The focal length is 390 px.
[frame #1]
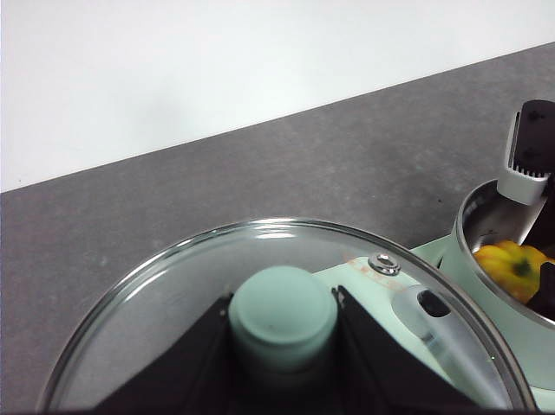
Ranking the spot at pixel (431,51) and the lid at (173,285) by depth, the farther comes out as the spot at pixel (431,51).
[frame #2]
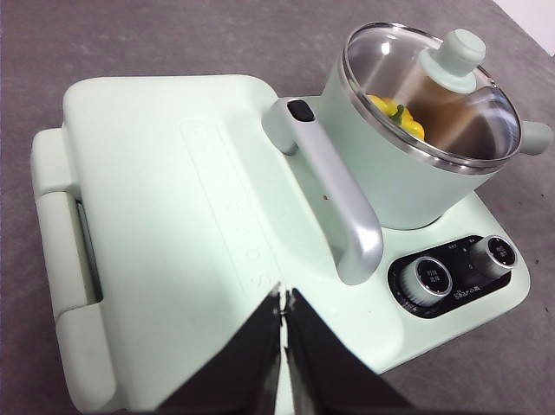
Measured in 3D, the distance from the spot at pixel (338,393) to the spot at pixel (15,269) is 0.292 metres.
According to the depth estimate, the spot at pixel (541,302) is 0.424 metres from the camera.
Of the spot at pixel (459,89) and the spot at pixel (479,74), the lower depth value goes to the spot at pixel (459,89).
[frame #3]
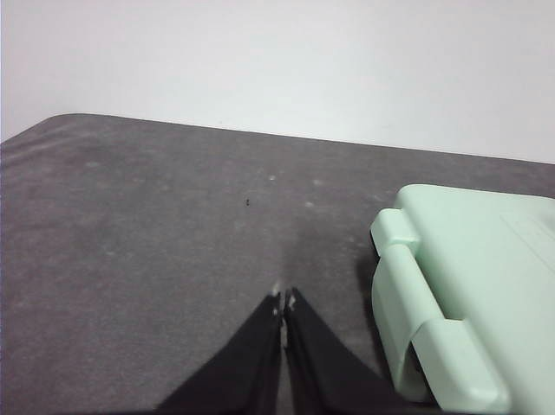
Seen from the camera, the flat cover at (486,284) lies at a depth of 0.229 metres.
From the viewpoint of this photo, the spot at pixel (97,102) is 0.685 metres away.
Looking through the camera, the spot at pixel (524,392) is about 0.167 metres away.
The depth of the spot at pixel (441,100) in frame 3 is 0.695 metres.
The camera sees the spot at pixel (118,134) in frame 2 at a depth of 0.264 metres.
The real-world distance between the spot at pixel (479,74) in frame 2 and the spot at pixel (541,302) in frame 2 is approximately 0.256 metres.
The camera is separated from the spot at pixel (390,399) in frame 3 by 0.067 metres.
